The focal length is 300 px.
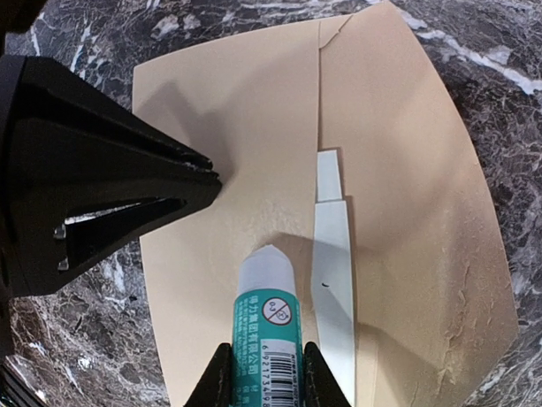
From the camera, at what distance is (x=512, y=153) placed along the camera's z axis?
0.09 metres

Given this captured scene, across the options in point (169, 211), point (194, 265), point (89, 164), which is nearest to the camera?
point (89, 164)

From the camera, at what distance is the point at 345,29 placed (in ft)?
0.35

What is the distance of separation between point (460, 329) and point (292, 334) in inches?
3.04

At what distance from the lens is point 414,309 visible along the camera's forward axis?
108mm

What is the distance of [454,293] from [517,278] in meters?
0.03

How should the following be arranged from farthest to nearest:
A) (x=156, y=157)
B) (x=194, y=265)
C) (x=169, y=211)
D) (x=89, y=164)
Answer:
1. (x=194, y=265)
2. (x=169, y=211)
3. (x=156, y=157)
4. (x=89, y=164)

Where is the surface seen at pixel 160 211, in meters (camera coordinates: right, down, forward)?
(-0.041, 0.003, 0.108)

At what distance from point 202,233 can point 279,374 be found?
0.07 metres

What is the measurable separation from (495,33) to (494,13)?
0.01 metres

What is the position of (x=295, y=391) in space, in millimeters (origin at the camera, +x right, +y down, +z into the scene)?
(7, 52, 74)

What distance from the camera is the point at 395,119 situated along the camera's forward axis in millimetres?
103

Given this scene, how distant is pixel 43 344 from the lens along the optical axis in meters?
0.18

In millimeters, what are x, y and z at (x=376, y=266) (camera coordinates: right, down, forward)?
(40, 24, 109)

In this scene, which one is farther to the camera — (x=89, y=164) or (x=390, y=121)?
(x=390, y=121)

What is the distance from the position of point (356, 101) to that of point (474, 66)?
0.05 meters

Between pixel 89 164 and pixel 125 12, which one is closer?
pixel 89 164

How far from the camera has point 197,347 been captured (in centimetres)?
13.4

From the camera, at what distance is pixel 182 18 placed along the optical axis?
0.13 metres

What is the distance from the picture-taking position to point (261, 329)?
0.276 ft

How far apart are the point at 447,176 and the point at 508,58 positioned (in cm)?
6.1

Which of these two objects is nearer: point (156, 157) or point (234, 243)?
point (156, 157)

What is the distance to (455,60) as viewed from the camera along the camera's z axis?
97mm
